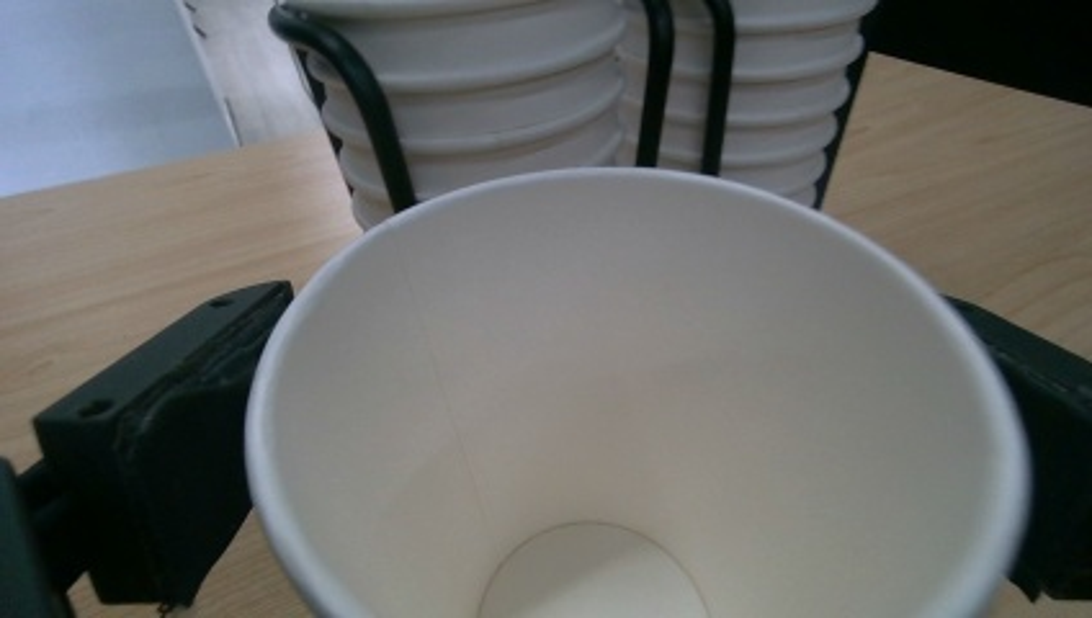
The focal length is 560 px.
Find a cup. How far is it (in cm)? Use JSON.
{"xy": [619, 426], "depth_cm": 11.4}
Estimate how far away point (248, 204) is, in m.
0.334
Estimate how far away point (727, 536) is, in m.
0.104
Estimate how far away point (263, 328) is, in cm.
7.9
